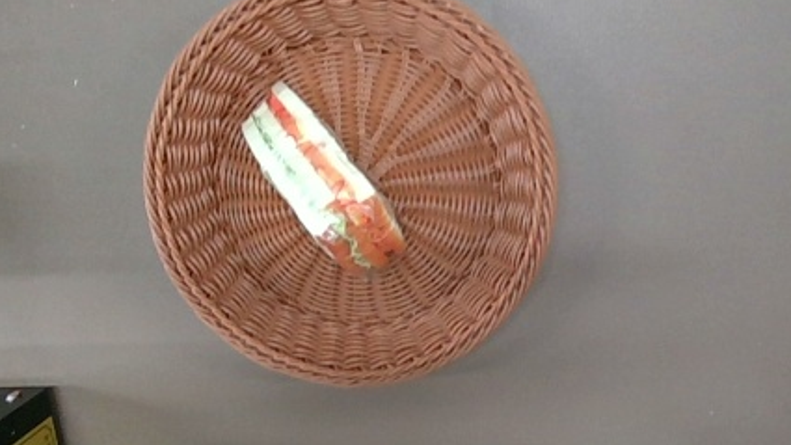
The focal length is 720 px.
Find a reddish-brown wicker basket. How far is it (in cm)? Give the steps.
Pixel: (425, 94)
Edge pixels: (146, 177), (555, 177)
Apparent size = 555 - 146 = 409 px
Actual size ≈ 29.1 cm
Depth = focal length · actual size / apparent size = 720 · 29.1 / 409 = 51.2 cm
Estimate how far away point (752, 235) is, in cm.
57.0
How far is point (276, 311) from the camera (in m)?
0.573
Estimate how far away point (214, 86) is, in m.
0.519
